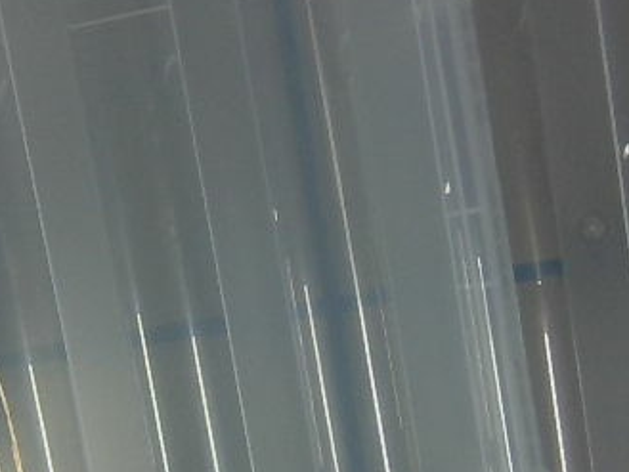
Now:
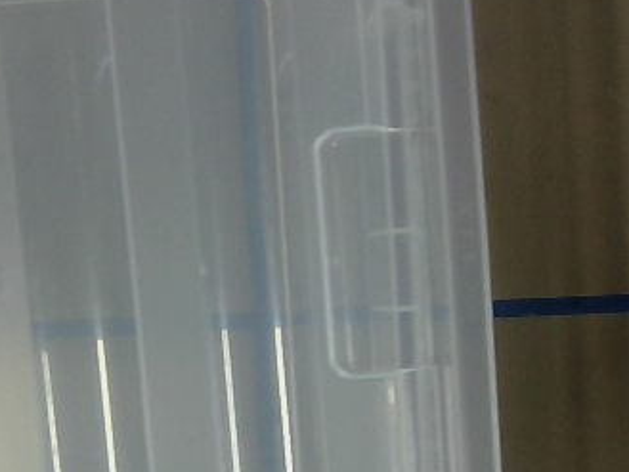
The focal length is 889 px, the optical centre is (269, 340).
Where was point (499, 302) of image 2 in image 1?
hidden
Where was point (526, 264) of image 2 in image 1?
hidden
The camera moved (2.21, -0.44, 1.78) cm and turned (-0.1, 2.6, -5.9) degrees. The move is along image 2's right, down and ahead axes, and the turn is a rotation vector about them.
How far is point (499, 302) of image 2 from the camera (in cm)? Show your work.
Same point in image 1: hidden, so can't triangulate
Estimated depth: about 48.4 cm
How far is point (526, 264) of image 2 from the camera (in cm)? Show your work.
Same point in image 1: hidden, so can't triangulate
Estimated depth: about 48.3 cm
